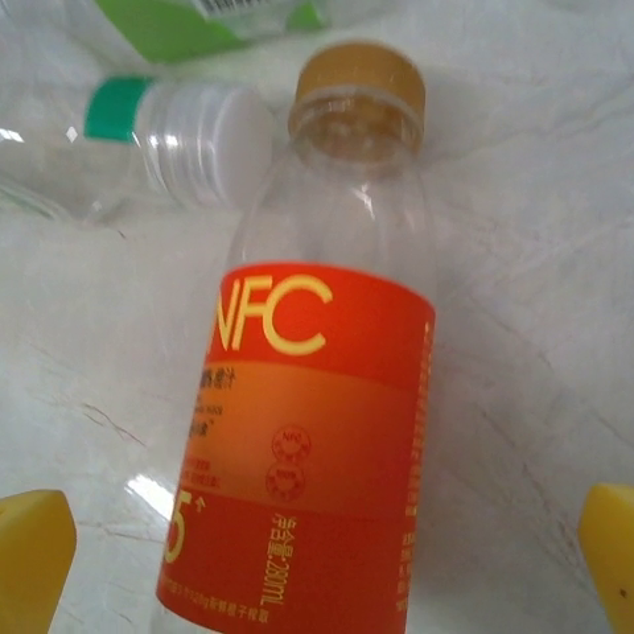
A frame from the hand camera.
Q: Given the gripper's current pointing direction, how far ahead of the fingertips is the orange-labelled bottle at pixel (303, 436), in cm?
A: 1.6 centimeters
